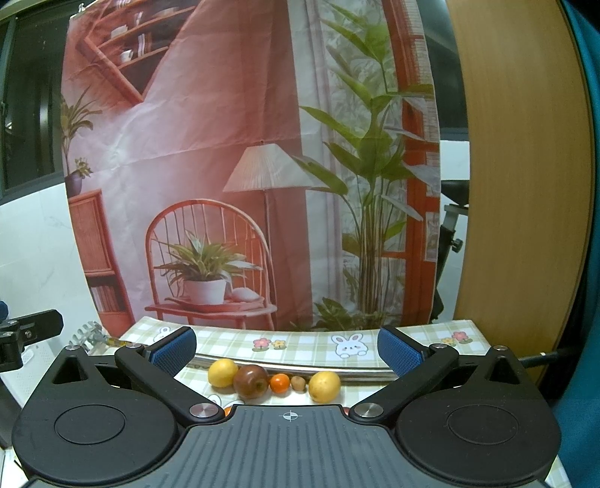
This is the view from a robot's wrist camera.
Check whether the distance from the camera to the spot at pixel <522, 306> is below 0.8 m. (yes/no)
Yes
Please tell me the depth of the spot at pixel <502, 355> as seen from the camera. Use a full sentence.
The depth of the spot at pixel <502, 355> is 0.072 m.
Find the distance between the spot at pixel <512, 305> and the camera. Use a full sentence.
The image puts the spot at pixel <512, 305> at a depth of 0.468 m.
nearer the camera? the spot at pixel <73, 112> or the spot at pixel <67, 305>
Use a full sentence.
In this photo, of the spot at pixel <73, 112> and the spot at pixel <67, 305>, the one closer to the camera is the spot at pixel <73, 112>.
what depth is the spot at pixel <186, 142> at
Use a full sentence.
The camera is separated from the spot at pixel <186, 142> by 0.701 m.
